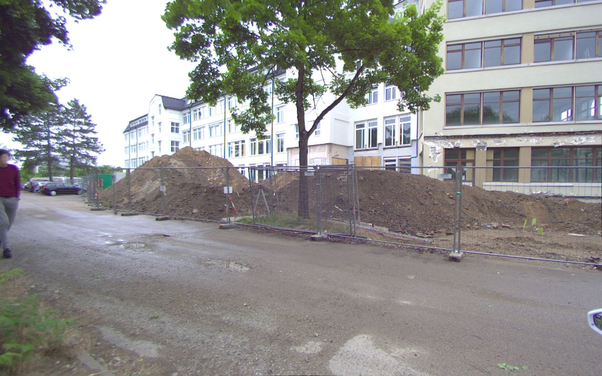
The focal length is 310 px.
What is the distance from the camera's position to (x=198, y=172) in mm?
21895

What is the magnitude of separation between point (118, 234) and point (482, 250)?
9344 mm

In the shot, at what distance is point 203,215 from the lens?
12566 millimetres

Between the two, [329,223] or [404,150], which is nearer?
[329,223]

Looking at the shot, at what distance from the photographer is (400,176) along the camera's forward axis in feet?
44.6

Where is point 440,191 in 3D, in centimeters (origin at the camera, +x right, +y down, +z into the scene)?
(601, 5, 1347)

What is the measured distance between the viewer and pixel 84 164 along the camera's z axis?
182 feet

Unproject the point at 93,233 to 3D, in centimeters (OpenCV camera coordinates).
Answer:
(-572, 114, 843)

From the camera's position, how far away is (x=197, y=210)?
12951mm

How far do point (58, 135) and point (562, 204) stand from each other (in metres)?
66.1

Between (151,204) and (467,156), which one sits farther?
(467,156)

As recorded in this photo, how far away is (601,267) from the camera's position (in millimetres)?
6268

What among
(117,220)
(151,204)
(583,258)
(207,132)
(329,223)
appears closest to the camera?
(583,258)

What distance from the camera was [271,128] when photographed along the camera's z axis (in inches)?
1805

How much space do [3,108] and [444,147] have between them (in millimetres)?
27180

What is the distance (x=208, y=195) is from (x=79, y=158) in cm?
5737

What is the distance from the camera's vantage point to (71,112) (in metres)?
54.4

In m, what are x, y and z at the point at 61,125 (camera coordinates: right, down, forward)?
(-42.38, -10.86, 54.18)

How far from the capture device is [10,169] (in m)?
6.23

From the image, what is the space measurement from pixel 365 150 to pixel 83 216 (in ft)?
92.6

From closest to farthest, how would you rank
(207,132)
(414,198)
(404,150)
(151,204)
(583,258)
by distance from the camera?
(583,258) → (414,198) → (151,204) → (404,150) → (207,132)

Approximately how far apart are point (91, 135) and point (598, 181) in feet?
228

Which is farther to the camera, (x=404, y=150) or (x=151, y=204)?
(x=404, y=150)
